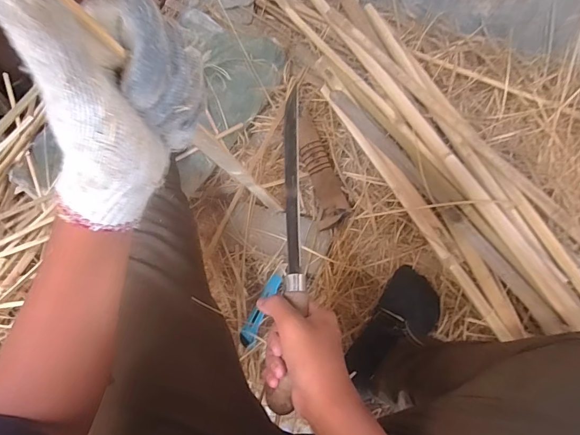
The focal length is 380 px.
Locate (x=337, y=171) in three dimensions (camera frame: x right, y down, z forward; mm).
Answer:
(94, -95, 785)

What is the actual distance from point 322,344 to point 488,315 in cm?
39.4

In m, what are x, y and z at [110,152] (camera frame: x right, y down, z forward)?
(-0.092, -0.033, 0.184)

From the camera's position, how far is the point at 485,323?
63.6 cm

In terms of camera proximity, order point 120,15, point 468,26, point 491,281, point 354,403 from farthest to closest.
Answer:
point 468,26 → point 491,281 → point 354,403 → point 120,15

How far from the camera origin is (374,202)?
29.64 inches

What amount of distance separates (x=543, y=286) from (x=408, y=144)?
1.040 ft

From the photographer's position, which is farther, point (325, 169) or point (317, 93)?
point (317, 93)

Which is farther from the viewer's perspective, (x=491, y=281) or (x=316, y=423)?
(x=491, y=281)

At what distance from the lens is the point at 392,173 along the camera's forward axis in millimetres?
757

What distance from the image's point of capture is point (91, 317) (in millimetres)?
266

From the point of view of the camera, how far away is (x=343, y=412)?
1.068 ft

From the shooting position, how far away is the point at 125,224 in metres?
0.24

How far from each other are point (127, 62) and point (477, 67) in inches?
33.05

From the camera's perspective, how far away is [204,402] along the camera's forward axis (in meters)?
0.40

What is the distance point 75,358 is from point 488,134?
2.539ft

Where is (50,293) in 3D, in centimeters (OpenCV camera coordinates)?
(-16.8, 5.3, 24.8)

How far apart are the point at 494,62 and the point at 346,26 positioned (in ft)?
1.01

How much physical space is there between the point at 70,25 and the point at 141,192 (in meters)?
0.10

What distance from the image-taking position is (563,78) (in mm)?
706

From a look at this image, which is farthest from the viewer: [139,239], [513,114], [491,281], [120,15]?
[513,114]

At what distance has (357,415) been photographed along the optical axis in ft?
1.07
